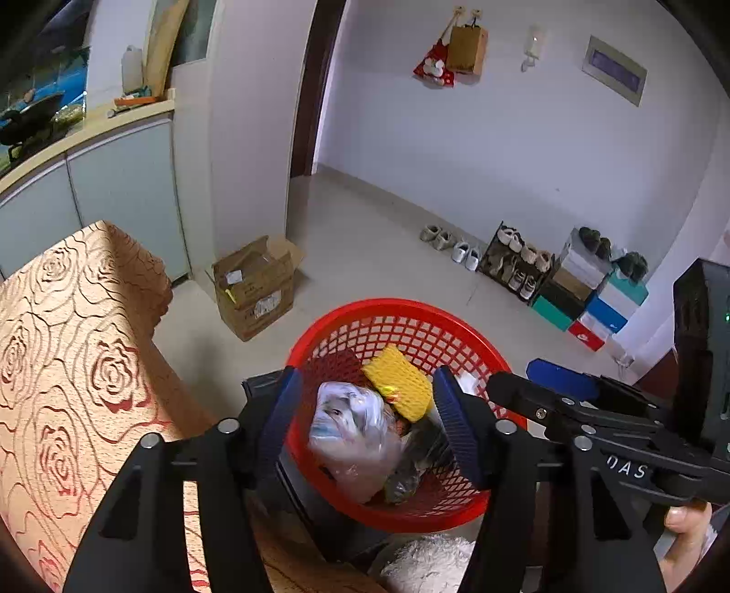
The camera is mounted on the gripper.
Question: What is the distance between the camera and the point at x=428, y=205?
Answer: The z-distance from the camera to the point at x=428, y=205 is 71.5 inches.

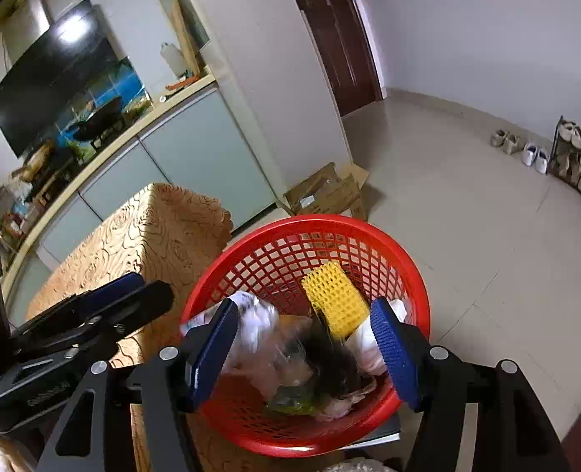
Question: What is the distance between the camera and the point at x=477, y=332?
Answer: The z-distance from the camera to the point at x=477, y=332 is 24.3 inches.

